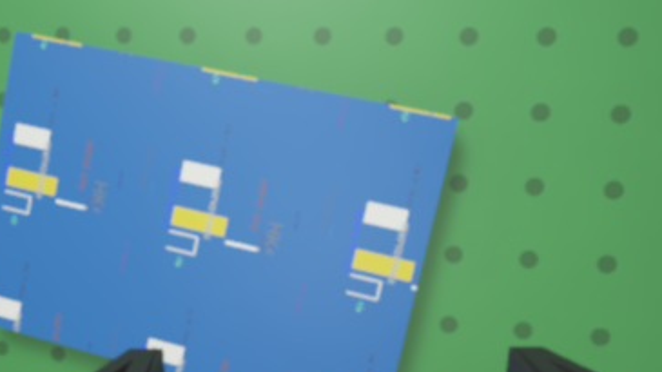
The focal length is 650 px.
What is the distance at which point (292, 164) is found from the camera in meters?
0.258

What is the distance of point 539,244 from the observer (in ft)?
0.882

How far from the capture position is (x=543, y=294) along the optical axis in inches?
10.59

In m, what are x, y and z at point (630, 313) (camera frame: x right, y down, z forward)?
(0.116, 0.050, 0.266)

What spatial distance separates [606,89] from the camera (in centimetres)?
26.6

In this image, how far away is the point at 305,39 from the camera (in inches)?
10.87

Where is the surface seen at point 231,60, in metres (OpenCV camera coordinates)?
(-0.043, -0.053, 0.279)

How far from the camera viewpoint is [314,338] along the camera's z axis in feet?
0.846

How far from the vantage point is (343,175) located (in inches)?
10.09

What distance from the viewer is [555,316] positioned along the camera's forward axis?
26.9cm
